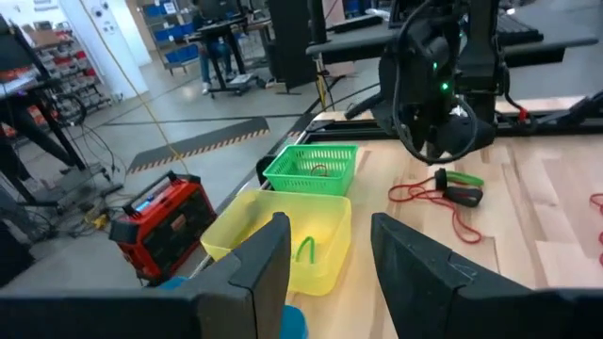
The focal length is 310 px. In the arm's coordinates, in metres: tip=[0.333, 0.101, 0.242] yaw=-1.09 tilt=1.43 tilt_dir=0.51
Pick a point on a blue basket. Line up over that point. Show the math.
Blue basket: pixel (293, 319)
Going straight down, the gripper lands: below the image
Error right in the image ≈ -0.062 m
Error up in the image ≈ 0.106 m
Image right, in the arm's axes = (cos(yaw), sin(yaw)) = (cos(-1.09), sin(-1.09)) = (0.462, -0.887)
Image up, in the arm's axes = (-sin(yaw), cos(yaw)) = (0.887, 0.462)
Move = error right × image right + error up × image up = -0.062 × (0.462, -0.887) + 0.106 × (0.887, 0.462) = (0.065, 0.104) m
Goal = tip + move = (0.333, 0.101) + (0.065, 0.104) = (0.398, 0.205) m
Length of the move = √(0.065² + 0.104²) = 0.123 m
Lined up already (within 0.02 m)? 0.123 ≥ 0.02, so no
